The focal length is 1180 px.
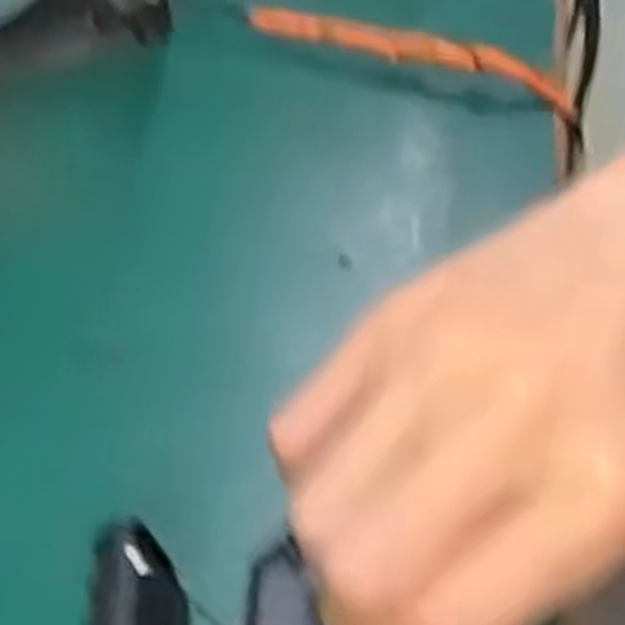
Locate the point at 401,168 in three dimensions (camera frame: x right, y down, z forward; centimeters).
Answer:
(2.8, -4.6, 38.6)

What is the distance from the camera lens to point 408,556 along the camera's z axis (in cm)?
25.3

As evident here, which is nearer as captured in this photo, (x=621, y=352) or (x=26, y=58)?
(x=621, y=352)

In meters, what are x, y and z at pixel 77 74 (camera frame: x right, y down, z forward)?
(-0.082, -0.083, 0.410)

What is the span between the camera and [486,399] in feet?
0.834

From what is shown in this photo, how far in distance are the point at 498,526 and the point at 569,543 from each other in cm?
1.4

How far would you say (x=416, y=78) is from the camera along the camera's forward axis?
399 millimetres

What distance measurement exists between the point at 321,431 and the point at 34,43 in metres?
0.204

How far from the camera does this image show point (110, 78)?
0.411m

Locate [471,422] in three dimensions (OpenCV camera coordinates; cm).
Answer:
(3.4, 2.4, 25.3)

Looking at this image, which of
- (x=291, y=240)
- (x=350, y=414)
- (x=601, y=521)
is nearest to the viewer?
(x=601, y=521)

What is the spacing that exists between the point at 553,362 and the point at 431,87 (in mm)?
168

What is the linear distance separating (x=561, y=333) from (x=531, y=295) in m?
0.012

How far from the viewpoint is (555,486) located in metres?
0.247

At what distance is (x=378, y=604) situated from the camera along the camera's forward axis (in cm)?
25.6

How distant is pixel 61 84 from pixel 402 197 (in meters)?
0.126

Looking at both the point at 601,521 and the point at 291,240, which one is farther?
the point at 291,240

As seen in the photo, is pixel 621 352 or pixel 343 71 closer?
pixel 621 352

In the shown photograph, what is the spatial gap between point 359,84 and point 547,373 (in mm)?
176

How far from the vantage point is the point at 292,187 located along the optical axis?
395 mm

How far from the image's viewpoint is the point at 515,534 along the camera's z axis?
0.248 metres

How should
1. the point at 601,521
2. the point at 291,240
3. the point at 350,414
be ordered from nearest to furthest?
the point at 601,521 < the point at 350,414 < the point at 291,240

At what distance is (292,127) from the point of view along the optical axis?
403mm
